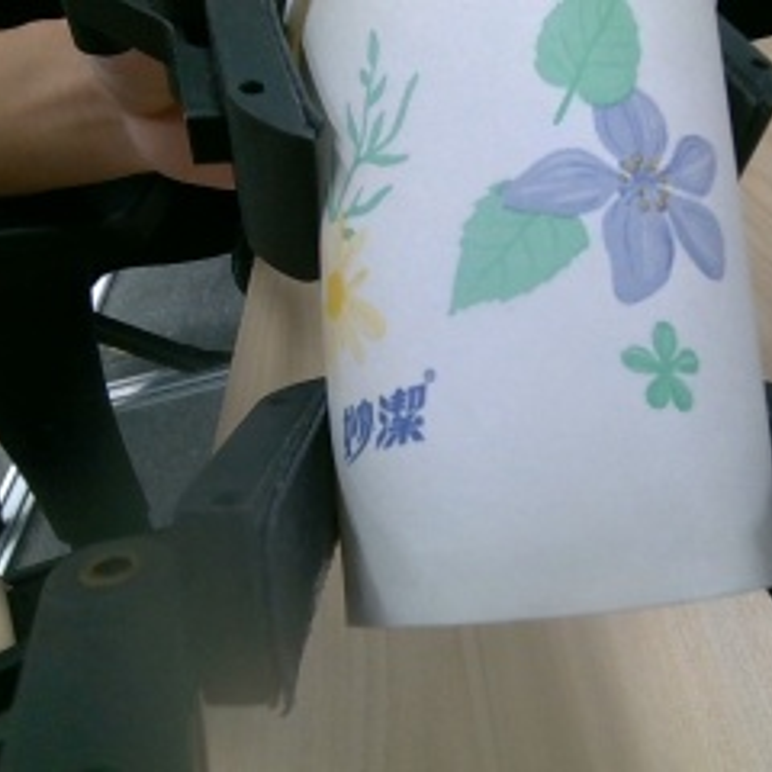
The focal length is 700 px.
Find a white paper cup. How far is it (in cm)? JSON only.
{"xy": [548, 426], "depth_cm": 6.5}
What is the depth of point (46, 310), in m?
0.355
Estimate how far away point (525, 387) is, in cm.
6.5
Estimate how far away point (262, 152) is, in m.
0.072
